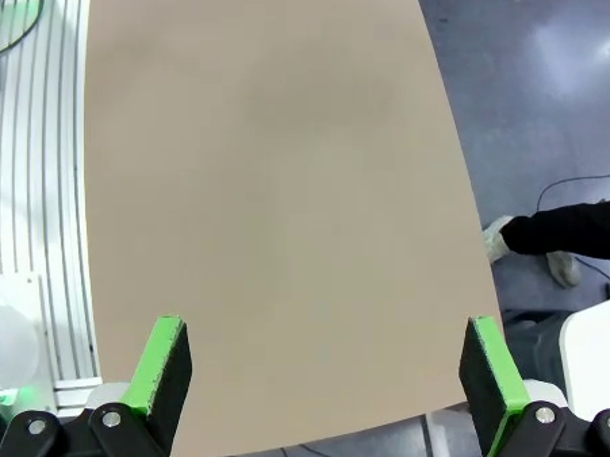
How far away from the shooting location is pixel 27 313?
2.321 ft

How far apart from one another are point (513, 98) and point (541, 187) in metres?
0.417

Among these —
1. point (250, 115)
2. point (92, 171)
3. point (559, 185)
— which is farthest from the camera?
point (559, 185)

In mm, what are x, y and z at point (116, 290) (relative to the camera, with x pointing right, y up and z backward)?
(-254, -85, -628)

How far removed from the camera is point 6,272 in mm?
723

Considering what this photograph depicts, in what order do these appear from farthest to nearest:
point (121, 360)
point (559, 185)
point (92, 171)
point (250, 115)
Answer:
1. point (559, 185)
2. point (250, 115)
3. point (92, 171)
4. point (121, 360)

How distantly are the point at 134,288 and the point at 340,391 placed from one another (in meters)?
0.316

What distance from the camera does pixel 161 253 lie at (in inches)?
25.67

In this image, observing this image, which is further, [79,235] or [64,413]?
[79,235]

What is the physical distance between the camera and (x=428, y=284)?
0.725 meters

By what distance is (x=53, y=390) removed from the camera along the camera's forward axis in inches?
27.05

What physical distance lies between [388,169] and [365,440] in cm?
112.7

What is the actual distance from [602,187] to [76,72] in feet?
7.040

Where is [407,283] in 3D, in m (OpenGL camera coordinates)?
(0.153, -0.082, -0.718)

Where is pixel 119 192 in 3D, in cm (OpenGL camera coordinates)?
(-26.2, 4.9, -65.7)

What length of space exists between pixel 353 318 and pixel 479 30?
1.842 meters

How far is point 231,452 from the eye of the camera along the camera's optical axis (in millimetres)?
611

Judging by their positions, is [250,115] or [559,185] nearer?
[250,115]

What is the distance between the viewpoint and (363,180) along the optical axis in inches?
29.09

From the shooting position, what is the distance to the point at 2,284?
2.320 ft

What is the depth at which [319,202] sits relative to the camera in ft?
2.351

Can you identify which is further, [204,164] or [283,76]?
[283,76]

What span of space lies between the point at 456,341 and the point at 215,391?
1.197 feet
